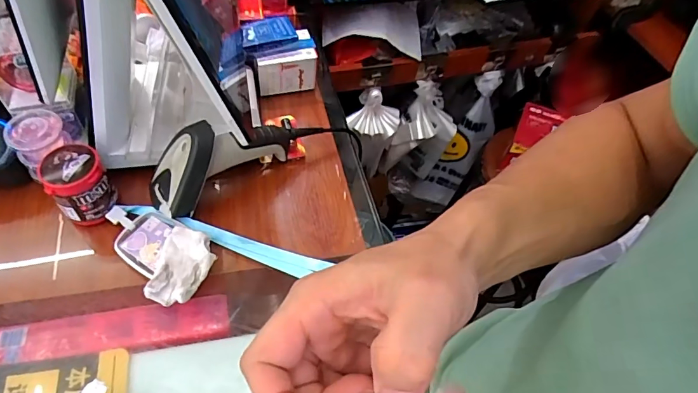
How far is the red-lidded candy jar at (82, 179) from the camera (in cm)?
51.0
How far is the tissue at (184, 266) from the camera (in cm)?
47.4
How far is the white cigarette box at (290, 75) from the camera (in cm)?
65.5
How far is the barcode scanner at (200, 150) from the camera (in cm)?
53.3
